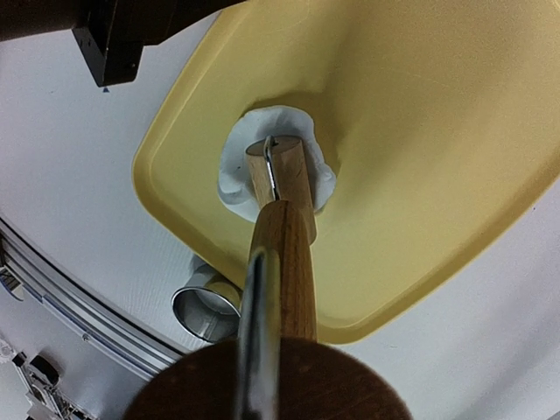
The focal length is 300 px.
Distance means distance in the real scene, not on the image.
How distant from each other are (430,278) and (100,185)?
10.90 inches

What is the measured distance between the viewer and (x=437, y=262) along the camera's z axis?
18.9cm

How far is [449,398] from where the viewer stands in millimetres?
253

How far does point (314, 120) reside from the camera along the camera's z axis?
6.71 inches

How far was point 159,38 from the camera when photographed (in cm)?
8.9

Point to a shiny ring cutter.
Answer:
[203, 308]

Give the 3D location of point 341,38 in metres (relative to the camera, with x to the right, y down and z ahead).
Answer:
(0.038, -0.097, 0.147)

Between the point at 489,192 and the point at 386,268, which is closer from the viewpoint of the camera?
the point at 489,192

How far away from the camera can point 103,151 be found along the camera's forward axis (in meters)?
0.22

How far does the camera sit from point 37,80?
8.04 inches

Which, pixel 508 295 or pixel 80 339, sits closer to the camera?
pixel 508 295

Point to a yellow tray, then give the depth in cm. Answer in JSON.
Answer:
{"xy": [420, 157], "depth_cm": 16.5}

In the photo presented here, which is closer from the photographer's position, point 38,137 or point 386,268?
point 386,268

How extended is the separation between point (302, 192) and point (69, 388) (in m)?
0.71

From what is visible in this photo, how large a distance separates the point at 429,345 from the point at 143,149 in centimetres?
28.3

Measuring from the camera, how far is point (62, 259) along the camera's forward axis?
0.29 m

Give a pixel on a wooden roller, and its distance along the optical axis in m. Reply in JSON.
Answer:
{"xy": [284, 179], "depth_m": 0.147}

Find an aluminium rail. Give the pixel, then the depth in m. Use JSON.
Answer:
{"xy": [80, 316], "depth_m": 0.315}

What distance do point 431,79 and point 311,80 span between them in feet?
0.23

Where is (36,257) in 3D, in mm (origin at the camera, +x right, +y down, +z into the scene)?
(-308, 61, 305)

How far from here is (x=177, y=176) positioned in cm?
20.9

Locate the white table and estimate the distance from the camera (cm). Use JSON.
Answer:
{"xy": [80, 175], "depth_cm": 23.5}
